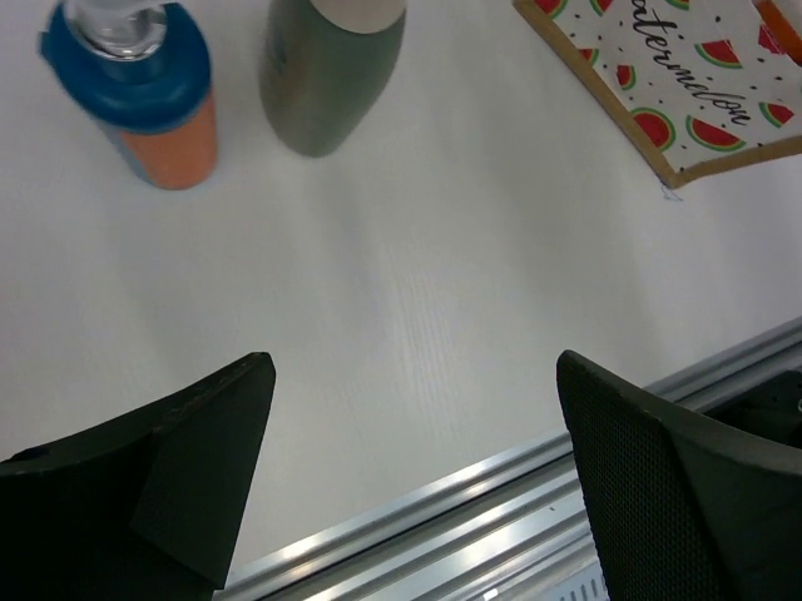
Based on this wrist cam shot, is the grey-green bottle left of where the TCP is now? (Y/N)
Y

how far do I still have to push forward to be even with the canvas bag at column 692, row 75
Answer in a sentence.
To be level with the canvas bag, the gripper must still advance 26.2cm.

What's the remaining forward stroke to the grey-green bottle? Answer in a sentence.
Along where the gripper points, the separation between its tips and the grey-green bottle is 14.0cm.

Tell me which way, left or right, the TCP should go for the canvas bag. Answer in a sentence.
The lateral correction needed for the canvas bag is to the right.

